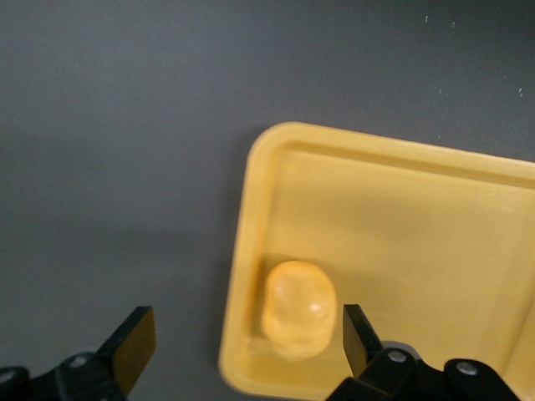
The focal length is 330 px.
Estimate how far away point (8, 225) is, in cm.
30.4
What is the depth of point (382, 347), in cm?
11.7
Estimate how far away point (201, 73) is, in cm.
27.4
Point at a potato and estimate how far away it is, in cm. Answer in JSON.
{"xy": [298, 310], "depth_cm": 27.0}
